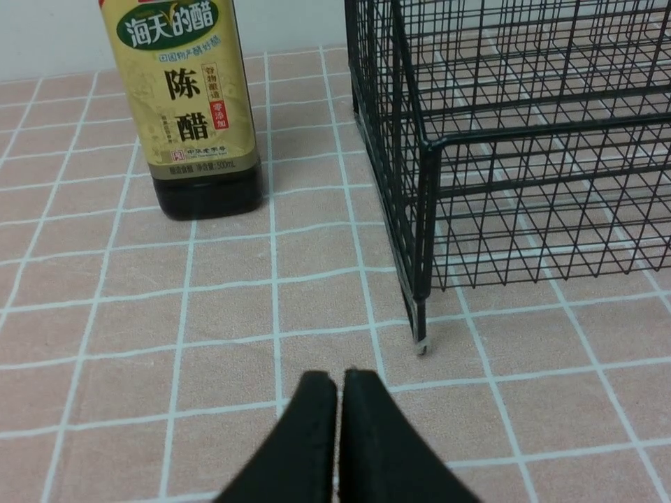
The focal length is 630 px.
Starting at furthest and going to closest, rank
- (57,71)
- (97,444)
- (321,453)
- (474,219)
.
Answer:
(57,71) → (474,219) → (97,444) → (321,453)

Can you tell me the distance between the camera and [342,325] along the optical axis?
0.995 ft

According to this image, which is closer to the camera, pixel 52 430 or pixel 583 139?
pixel 52 430

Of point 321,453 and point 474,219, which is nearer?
point 321,453

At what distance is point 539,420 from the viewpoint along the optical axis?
257 mm

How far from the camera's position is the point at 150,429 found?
0.862 feet

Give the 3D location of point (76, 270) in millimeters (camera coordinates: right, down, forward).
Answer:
(-142, 11, 345)

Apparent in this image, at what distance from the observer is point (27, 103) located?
512mm

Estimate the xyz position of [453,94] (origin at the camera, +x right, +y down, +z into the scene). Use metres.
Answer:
(0.086, -0.115, 0.464)

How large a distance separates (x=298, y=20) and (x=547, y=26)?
0.720 feet

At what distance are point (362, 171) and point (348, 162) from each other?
0.046 ft

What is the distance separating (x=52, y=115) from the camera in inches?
19.38

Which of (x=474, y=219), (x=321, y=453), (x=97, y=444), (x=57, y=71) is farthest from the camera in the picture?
(x=57, y=71)

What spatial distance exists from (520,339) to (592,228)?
8.9 cm

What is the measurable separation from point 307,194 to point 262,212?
0.103 feet

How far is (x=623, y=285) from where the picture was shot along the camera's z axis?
12.41 inches

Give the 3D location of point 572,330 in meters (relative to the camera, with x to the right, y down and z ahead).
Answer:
(0.109, 0.036, 0.294)

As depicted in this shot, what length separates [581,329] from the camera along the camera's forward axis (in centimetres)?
29.4

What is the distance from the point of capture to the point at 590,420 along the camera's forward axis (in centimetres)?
25.7

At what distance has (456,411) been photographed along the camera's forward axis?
262 mm

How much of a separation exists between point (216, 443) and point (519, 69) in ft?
1.261

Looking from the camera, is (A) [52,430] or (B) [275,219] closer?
(A) [52,430]

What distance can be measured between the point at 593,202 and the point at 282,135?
212 millimetres
